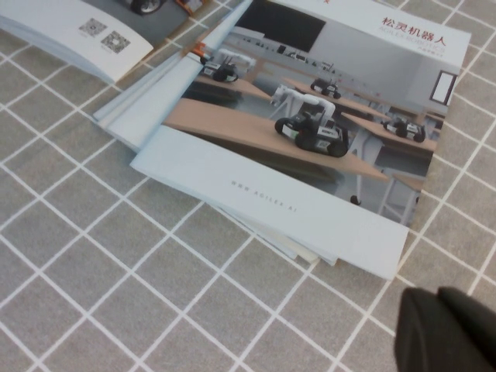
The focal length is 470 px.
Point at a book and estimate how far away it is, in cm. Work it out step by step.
Pixel: (298, 120)
Endpoints: (168, 71), (431, 157)
Size in the image = √((431 - 168)² + (157 - 71)²) = 277 px
Actual size ≈ 23.5 cm
Distance from the camera = focal length × actual size / size in the image = 470 × 23.5 / 277 = 39.9 cm
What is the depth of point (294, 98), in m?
0.400
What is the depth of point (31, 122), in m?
0.389
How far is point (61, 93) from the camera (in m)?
0.406
